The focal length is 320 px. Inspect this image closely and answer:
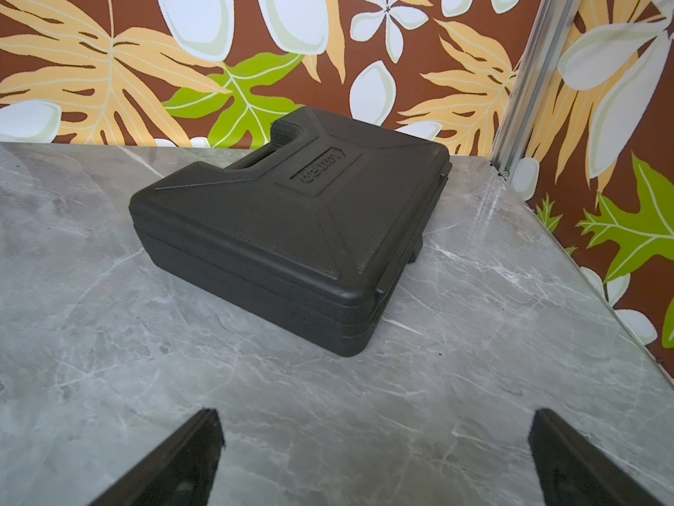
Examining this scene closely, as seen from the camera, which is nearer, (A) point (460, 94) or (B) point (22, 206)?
(B) point (22, 206)

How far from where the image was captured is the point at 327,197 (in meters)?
0.244

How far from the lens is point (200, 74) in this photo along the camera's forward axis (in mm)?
418

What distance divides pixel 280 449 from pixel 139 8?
44.5cm

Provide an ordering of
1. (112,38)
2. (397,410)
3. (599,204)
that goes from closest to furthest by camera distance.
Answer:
1. (397,410)
2. (599,204)
3. (112,38)

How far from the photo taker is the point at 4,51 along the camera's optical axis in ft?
1.323

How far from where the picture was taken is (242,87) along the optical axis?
428mm

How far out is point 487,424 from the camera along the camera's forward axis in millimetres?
188

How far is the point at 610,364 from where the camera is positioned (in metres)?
0.214

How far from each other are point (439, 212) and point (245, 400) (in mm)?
258

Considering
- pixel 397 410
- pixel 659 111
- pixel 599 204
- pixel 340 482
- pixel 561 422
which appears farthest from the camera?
pixel 599 204

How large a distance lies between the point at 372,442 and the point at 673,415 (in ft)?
0.674

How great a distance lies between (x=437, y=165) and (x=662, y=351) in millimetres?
269

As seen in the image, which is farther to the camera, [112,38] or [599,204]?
[112,38]

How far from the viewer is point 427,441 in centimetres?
18.3

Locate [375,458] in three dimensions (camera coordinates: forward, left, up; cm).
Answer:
(17.8, -2.3, -10.7)

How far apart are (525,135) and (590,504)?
0.491 metres

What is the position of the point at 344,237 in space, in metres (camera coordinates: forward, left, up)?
(0.212, -0.007, 0.010)

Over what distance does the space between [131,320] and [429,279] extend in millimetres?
230

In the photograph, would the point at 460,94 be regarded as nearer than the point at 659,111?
No

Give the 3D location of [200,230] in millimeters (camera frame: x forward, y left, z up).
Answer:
(219, 87, 14)

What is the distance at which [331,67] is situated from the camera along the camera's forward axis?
413 mm

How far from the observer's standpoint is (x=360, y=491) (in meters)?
0.168
